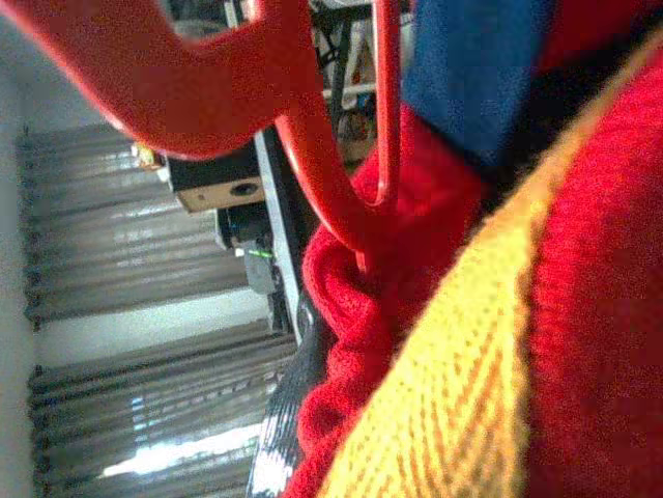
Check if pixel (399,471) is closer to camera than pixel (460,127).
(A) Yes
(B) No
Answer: A
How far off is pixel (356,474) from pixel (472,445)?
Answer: 1.7 cm.
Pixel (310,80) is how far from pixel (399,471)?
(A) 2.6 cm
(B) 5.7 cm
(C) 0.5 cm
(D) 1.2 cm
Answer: B
